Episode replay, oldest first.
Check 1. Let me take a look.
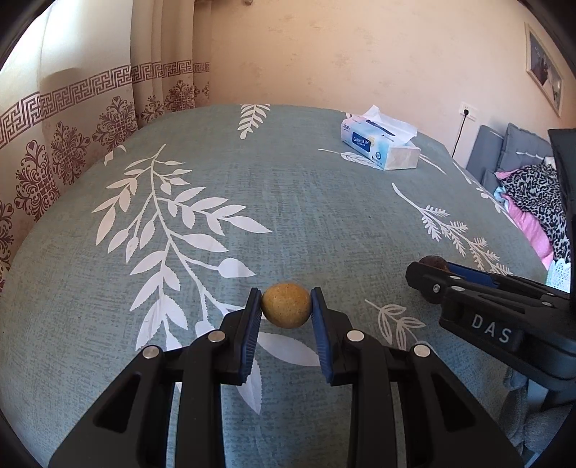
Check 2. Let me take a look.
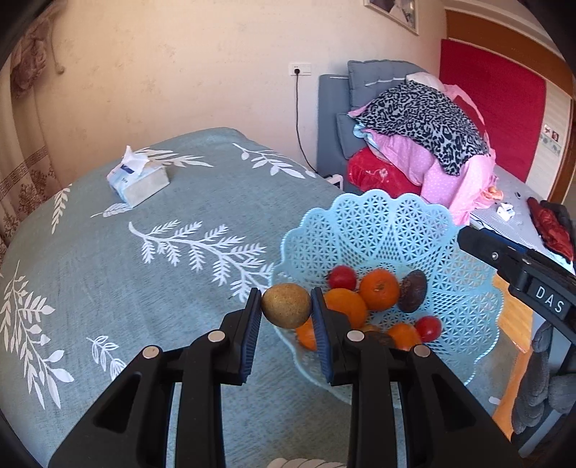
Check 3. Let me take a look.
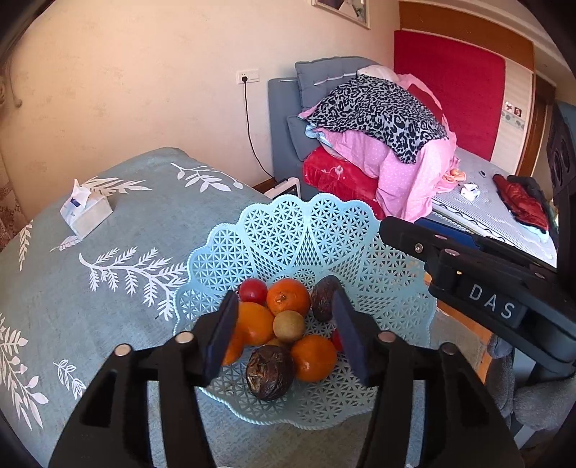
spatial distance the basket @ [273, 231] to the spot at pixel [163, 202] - 23.9 cm
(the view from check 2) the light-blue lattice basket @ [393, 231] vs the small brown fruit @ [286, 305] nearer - the small brown fruit
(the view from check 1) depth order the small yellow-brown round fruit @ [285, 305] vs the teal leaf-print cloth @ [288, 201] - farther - the teal leaf-print cloth
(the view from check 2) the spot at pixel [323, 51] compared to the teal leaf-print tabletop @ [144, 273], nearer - the teal leaf-print tabletop @ [144, 273]
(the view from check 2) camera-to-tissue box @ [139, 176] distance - 31.3 cm
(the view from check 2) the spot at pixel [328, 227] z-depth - 23.6 cm
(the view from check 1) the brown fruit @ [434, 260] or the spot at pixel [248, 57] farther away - the spot at pixel [248, 57]
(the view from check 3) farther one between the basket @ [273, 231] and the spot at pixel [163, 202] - the spot at pixel [163, 202]
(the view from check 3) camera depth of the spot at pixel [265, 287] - 20.7 cm
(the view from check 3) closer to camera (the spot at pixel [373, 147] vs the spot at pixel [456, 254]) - the spot at pixel [456, 254]
